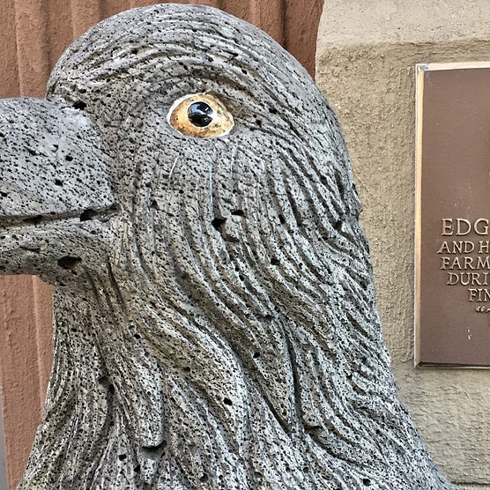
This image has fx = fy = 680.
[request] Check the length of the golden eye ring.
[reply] 6.5 centimeters
